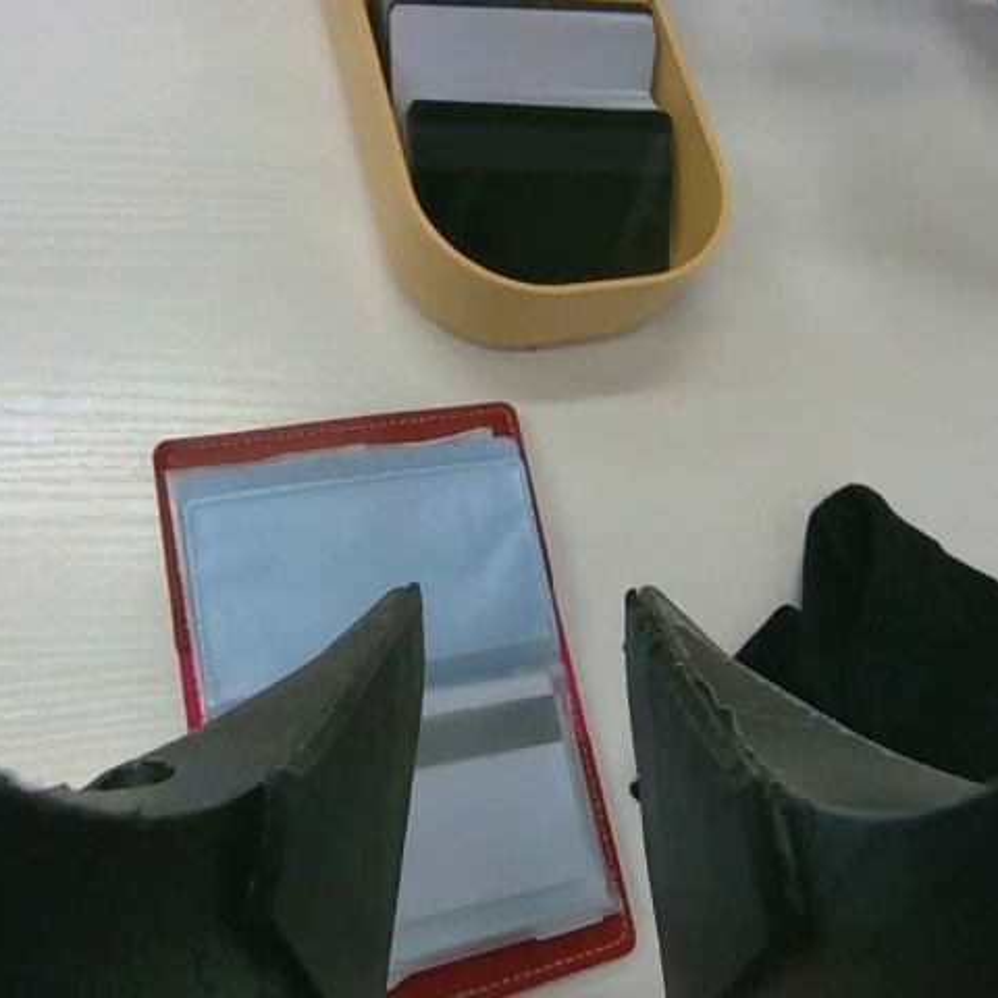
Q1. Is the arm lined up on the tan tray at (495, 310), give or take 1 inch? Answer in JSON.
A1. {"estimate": false}

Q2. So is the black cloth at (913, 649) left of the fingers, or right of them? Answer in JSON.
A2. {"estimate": "right"}

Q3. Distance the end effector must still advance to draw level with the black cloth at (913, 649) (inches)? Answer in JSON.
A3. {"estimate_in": 2.1}

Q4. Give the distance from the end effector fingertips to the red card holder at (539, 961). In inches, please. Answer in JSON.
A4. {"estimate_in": 5.0}

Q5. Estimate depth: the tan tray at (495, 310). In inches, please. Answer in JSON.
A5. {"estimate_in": 10.1}

